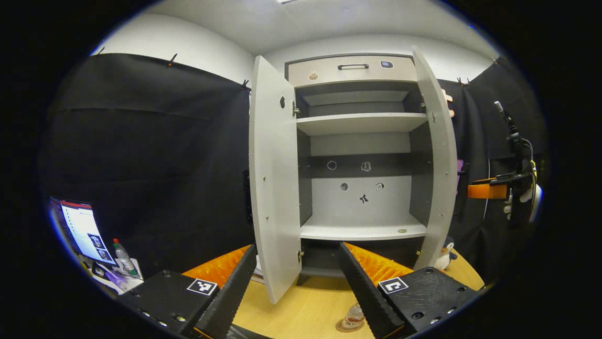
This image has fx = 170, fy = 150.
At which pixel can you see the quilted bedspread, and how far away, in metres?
I can't spot any quilted bedspread.
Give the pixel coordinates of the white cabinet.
column 363, row 154
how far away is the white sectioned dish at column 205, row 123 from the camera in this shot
I can't tell, because I don't see any white sectioned dish.
